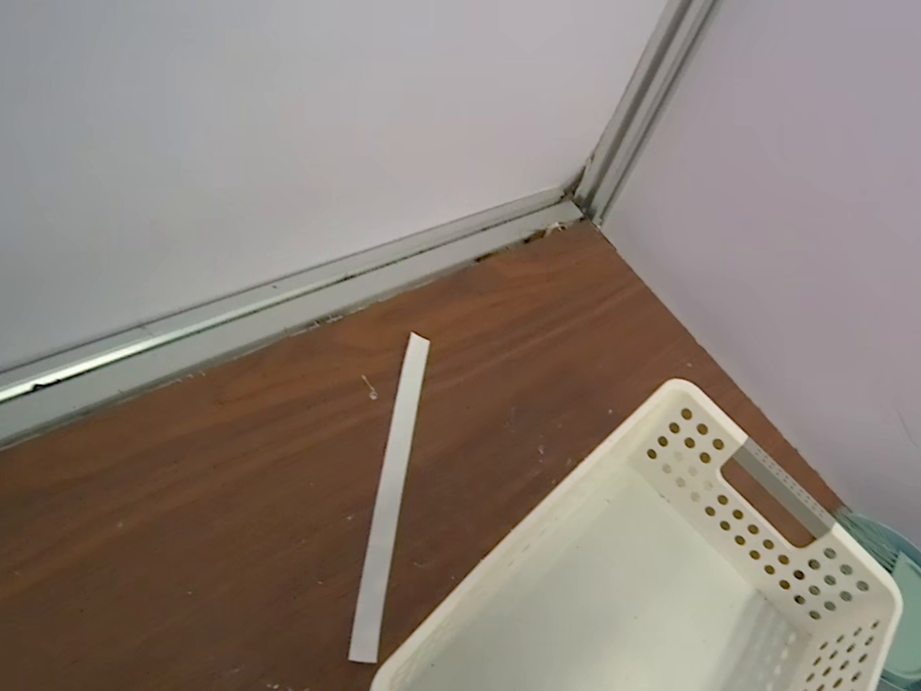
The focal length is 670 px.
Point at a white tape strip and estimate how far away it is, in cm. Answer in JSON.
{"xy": [367, 622], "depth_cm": 37.5}
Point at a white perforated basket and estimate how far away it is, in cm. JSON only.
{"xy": [651, 646], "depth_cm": 44.1}
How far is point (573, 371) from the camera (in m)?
0.535
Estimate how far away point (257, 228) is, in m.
0.410
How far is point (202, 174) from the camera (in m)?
0.352
